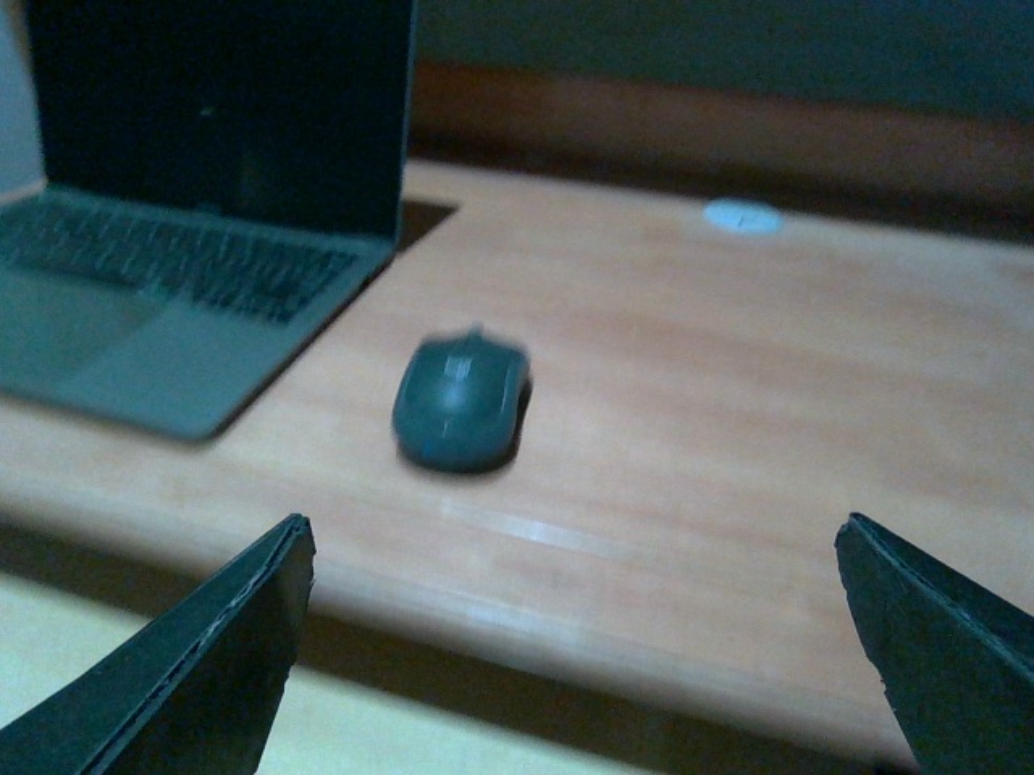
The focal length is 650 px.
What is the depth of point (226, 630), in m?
0.075
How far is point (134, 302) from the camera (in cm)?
39.2
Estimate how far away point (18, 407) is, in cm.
31.9
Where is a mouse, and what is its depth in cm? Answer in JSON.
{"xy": [464, 406], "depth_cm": 29.1}
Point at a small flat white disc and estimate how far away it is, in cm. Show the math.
Position in the image: (743, 215)
Opposite edges: (702, 213), (783, 221)
Apparent size = √((783 - 702)² + (221 - 213)²) = 81 px
Actual size ≈ 7.5 cm
Depth = focal length · actual size / apparent size = 650 · 7.5 / 81 = 60.2 cm
